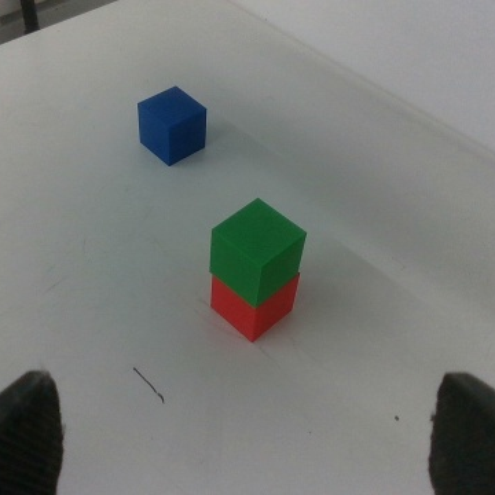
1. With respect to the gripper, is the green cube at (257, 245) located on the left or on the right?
I'm going with right.
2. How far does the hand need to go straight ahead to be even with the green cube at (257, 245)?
The green cube at (257, 245): 32.0 cm.
